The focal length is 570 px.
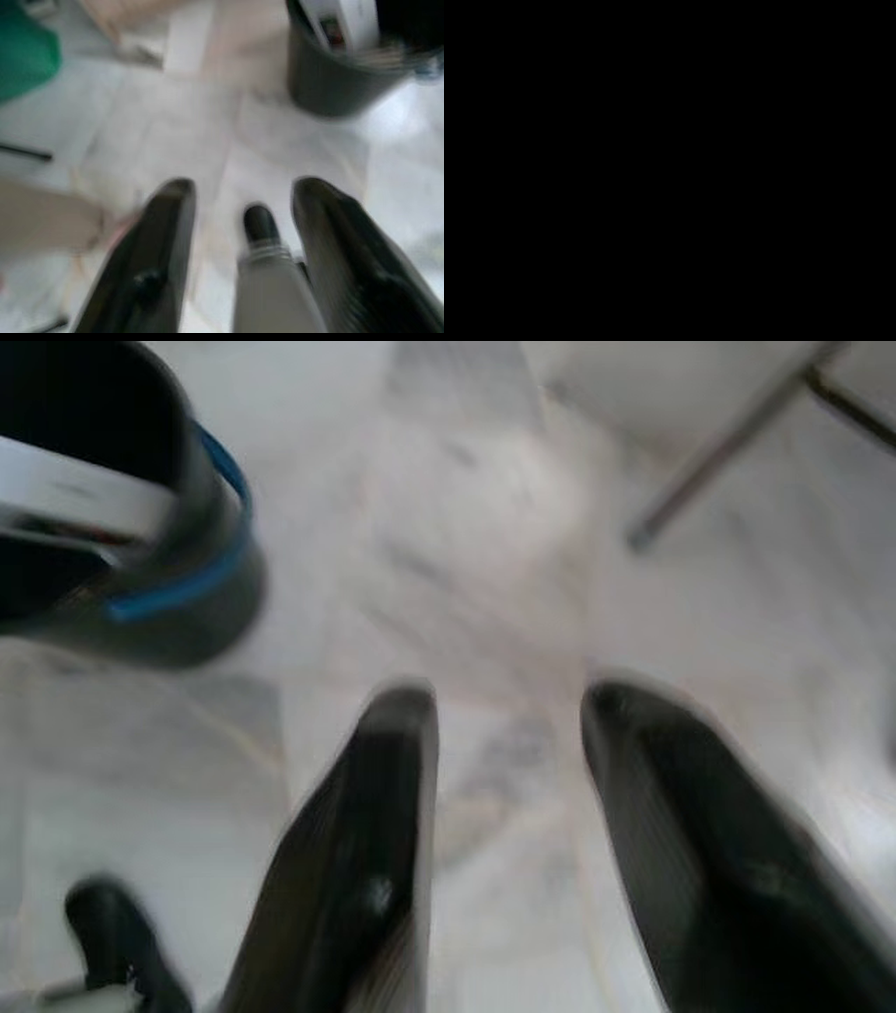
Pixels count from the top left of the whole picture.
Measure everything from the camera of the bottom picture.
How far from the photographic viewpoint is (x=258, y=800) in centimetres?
66.5

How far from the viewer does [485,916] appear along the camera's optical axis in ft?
2.103

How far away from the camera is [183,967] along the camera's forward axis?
62.8 cm

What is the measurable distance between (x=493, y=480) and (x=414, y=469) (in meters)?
0.105

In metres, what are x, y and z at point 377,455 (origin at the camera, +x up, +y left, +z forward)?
(0.281, 0.092, 0.751)

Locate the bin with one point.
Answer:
(121, 509)

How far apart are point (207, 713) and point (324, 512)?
29.0 cm

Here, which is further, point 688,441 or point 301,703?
point 688,441

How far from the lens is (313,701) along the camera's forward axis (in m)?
0.684

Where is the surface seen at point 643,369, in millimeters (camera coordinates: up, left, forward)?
(442, -291, 840)

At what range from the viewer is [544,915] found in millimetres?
643

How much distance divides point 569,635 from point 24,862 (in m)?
0.697

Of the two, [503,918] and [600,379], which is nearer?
[503,918]

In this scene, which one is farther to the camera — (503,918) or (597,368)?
(597,368)

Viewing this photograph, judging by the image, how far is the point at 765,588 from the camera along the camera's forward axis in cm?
83.2

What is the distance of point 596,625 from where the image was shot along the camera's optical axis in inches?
28.99

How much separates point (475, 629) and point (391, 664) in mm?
112

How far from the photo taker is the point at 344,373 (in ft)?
2.582
